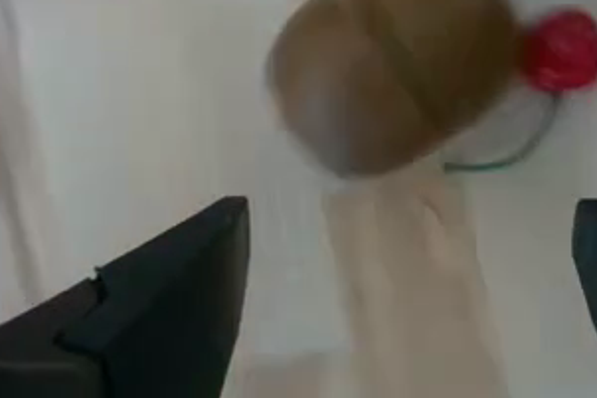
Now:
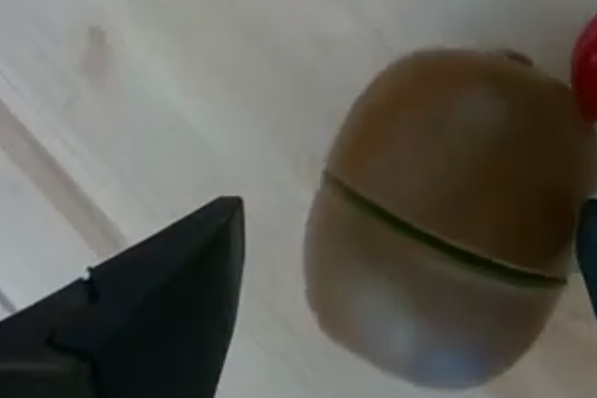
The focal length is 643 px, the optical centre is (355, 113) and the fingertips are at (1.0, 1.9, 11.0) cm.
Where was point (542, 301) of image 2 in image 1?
[430, 139]
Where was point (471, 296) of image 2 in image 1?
[392, 101]
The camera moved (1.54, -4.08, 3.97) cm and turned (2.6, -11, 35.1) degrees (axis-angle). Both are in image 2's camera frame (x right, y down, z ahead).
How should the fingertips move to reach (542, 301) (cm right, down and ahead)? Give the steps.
Match in image 1: (430, 139)
Lens distortion: small
With the camera's turn undone = (430, 139) rotated by (-2.6, 11, -35.1) degrees = (562, 80)
Shift in y = 80 − 301 = -221 px
Pixels from centre = 80 − 113 = -33 px
Depth = (focal length × move down − pixels from centre × move ahead) / shift = (643 × (-4.08) − (-33) × 3.97) / (-221) = (-2623.44 − (-131.01)) / (-221) = -2492.43 / (-221) = 11.3 cm
Right of the camera = (x − centre x) × depth / focal length = (542 − 355) × 11.3 / 643 = 3.3 cm
Down from the camera = (y − centre y) × depth / focal length = (301 − 113) × 11.3 / 643 = 3.3 cm
Offset = (right, down, depth) − fingertips = (3.3, 3.3, 11.3) − (1.0, 1.9, 11.0) = (2.3, 1.4, 0.3) cm
Would the fingertips close on that exact spot? maybe
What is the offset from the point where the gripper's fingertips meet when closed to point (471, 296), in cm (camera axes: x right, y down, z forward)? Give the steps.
Match in image 1: (392, 101)
Lens distortion: small
With the camera's turn undone = (392, 101) rotated by (-2.6, 11, -35.1) degrees = (506, 71)
Shift in y = 71 − 296 = -225 px
Pixels from centre = 71 − 113 = -42 px
Depth = (focal length × move down − pixels from centre × move ahead) / shift = (643 × (-4.08) − (-42) × 3.97) / (-225) = (-2623.44 − (-166.74)) / (-225) = -2456.7 / (-225) = 10.9 cm
Right of the camera = (x − centre x) × depth / focal length = (471 − 355) × 10.9 / 643 = 2.0 cm
Down from the camera = (y − centre y) × depth / focal length = (296 − 113) × 10.9 / 643 = 3.1 cm
Offset = (right, down, depth) − fingertips = (2.0, 3.1, 10.9) − (1.0, 1.9, 11.0) = (1.0, 1.2, -0.1) cm
Would the fingertips close on that exact spot? maybe
